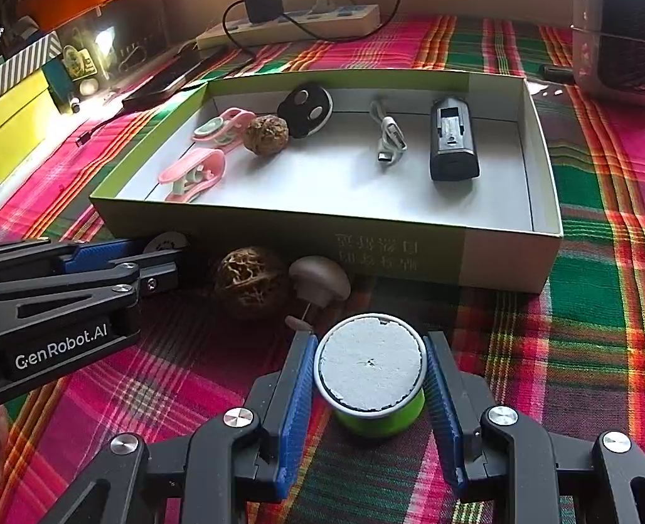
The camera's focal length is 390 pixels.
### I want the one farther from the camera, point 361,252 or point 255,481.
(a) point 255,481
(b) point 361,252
(b)

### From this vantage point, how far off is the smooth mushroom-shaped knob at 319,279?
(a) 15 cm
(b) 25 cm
(a)

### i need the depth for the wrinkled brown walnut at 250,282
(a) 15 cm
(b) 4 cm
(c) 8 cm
(a)

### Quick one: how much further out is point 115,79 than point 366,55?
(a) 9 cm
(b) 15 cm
(b)

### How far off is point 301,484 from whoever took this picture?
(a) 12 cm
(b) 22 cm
(a)

